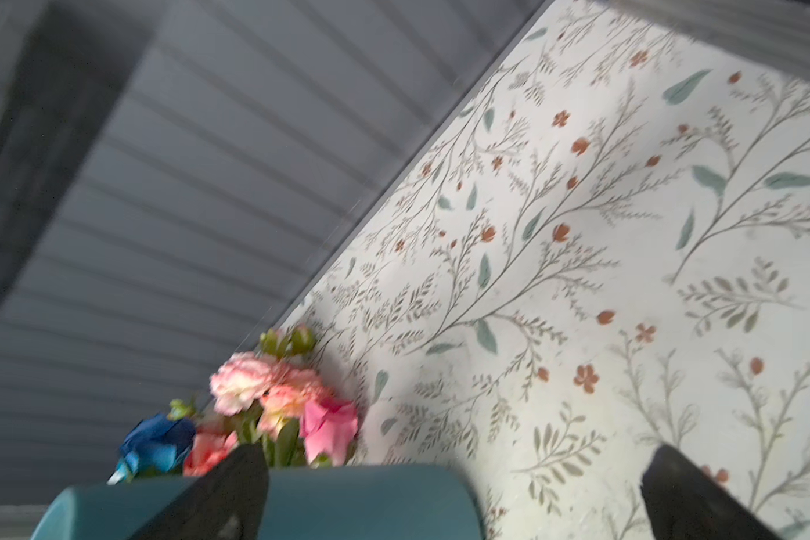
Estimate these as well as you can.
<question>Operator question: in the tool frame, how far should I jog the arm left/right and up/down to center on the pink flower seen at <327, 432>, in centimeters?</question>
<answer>It's 11.7 centimeters to the left and 20.1 centimeters down.</answer>
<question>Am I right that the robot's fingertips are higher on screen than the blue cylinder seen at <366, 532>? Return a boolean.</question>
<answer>True.</answer>
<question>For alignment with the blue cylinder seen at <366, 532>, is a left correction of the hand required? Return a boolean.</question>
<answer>True</answer>
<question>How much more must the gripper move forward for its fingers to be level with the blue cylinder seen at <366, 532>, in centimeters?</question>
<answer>Around 5.5 centimeters forward.</answer>
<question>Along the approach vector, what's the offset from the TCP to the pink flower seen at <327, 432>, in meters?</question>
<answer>The pink flower seen at <327, 432>: 0.174 meters.</answer>
